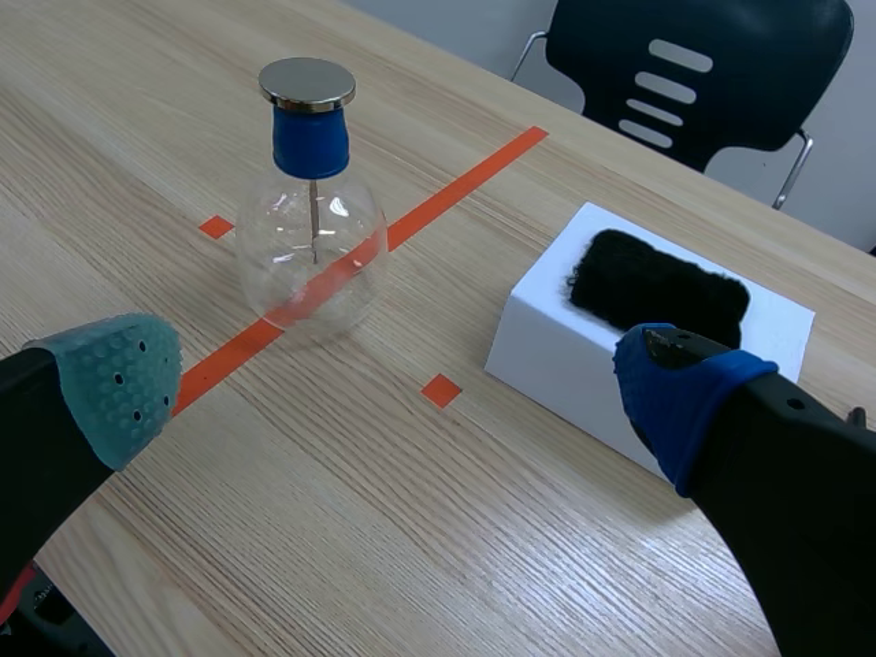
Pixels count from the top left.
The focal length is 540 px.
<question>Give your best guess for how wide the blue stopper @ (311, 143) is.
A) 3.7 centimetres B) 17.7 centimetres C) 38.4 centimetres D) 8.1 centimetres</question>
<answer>A) 3.7 centimetres</answer>
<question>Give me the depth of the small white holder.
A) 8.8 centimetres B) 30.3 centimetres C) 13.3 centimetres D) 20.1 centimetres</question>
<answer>B) 30.3 centimetres</answer>
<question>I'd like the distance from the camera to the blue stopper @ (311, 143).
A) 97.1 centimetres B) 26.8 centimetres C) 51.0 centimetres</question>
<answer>B) 26.8 centimetres</answer>
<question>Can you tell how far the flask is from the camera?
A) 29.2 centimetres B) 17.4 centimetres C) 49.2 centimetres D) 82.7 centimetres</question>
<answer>A) 29.2 centimetres</answer>
